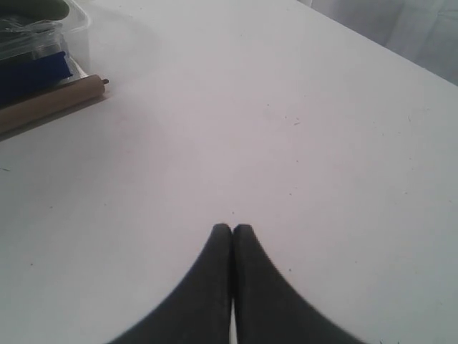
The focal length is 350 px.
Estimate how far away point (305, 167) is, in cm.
40.2
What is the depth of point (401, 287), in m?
0.31
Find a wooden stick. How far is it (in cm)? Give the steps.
Pixel: (50, 103)
Endpoints: (47, 91), (55, 111)
Size in pixels = √((55 - 47)² + (111 - 91)²) = 22 px
Physical size ≈ 2.3 cm
Depth = focal length × physical size / size in pixels = 350 × 2.3 / 22 = 36.6 cm
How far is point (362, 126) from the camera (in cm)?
47.7
